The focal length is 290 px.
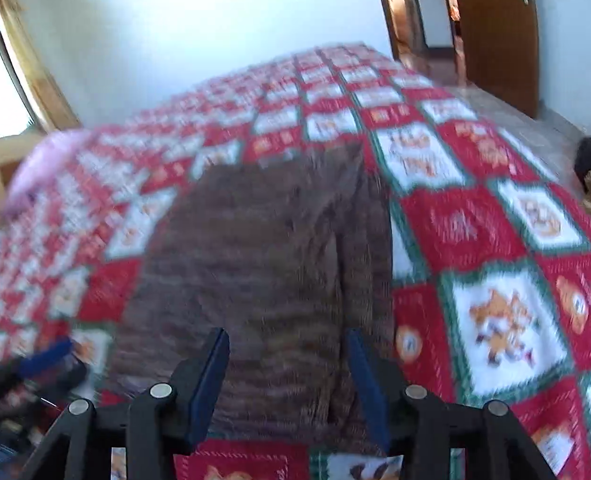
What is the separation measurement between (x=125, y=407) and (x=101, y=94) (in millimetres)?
2841

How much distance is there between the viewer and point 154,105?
206.9 cm

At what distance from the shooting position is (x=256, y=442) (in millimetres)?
141

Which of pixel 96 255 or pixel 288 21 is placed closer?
pixel 96 255

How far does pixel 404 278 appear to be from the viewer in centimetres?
19.5

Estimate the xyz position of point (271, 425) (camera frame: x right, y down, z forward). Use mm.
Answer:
(-13, 107, 143)

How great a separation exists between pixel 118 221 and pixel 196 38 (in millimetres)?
2087

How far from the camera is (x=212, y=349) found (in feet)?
0.308

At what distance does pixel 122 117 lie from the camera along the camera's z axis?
2.100 metres

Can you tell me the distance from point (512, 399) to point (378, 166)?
26.1cm

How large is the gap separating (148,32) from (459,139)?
8.026ft

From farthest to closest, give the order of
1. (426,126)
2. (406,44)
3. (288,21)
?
(406,44)
(288,21)
(426,126)

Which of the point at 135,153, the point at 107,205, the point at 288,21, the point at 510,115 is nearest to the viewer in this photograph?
the point at 107,205

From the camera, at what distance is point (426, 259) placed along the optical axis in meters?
0.200

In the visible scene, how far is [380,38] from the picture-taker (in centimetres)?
178.1

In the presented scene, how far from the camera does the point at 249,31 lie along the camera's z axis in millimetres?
1750

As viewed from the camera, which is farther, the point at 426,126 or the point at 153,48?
the point at 153,48

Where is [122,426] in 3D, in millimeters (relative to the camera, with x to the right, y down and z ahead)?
(-47, 50, 56)

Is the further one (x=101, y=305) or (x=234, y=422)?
(x=101, y=305)

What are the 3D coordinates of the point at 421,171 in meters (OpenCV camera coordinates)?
(0.132, -0.074, 0.280)

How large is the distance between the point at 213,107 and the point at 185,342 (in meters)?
0.735

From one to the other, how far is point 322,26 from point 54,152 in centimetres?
195.9

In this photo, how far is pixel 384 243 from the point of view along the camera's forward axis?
21.5 cm
